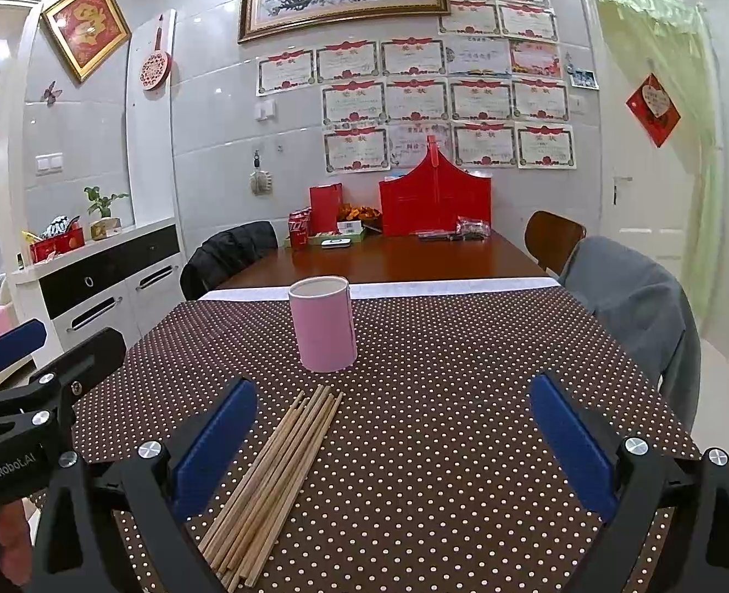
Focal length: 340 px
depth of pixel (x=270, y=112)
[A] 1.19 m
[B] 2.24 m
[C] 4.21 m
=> [A]
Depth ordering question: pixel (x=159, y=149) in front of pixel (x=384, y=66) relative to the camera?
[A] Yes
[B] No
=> [B]
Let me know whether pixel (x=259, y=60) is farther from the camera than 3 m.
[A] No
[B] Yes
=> [A]
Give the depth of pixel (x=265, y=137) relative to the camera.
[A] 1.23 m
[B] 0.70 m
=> [A]
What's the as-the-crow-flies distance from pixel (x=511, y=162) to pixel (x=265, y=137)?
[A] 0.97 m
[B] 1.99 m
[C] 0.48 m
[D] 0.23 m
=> [A]
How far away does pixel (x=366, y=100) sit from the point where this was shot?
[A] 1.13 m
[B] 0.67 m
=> [A]
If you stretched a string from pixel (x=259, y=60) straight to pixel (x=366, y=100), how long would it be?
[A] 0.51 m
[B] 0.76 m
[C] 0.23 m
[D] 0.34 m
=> [A]
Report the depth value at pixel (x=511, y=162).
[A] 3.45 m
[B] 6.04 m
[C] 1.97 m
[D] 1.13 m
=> [D]
